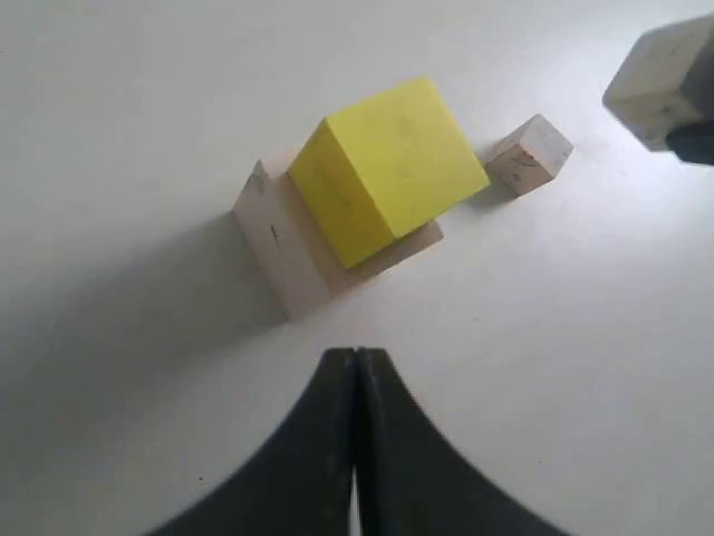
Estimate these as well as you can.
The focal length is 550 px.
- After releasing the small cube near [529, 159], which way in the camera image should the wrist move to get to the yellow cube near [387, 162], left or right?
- left
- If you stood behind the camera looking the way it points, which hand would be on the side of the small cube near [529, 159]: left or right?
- right
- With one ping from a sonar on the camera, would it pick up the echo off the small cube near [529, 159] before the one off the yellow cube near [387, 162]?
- no
